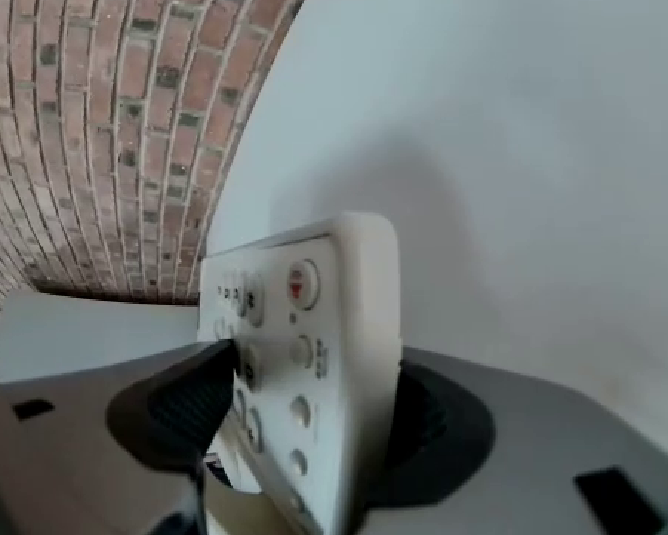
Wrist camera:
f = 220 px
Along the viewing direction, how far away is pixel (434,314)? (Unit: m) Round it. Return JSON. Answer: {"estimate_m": 0.11}
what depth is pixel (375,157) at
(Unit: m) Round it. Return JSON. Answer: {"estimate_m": 0.14}
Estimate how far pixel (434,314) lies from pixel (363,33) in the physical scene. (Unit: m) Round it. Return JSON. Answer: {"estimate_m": 0.23}
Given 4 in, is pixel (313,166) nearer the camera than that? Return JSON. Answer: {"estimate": false}
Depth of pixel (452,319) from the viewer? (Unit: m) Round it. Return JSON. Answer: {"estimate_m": 0.10}
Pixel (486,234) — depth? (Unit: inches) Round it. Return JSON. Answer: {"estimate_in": 4}
